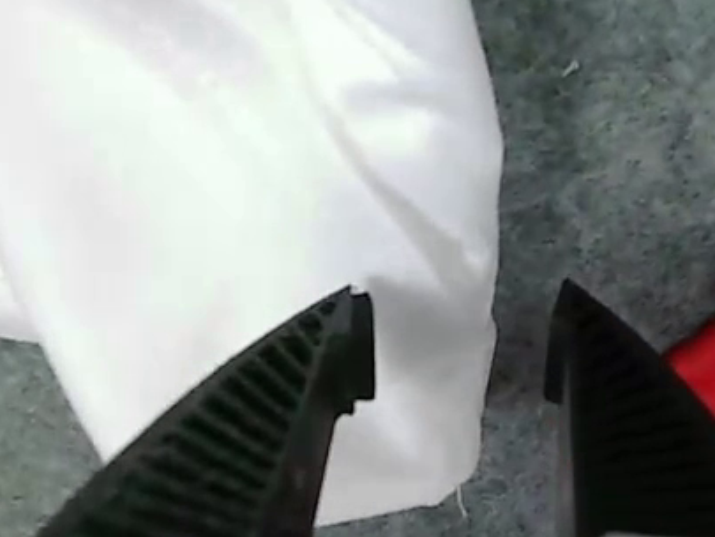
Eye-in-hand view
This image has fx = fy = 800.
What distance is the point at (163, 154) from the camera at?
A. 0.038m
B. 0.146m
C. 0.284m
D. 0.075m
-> B
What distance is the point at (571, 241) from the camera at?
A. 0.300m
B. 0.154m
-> B
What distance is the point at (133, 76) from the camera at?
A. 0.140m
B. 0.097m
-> A
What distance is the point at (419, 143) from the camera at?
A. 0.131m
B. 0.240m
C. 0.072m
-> A
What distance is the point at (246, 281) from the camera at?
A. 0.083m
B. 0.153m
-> B
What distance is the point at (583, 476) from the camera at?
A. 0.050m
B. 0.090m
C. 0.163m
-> B
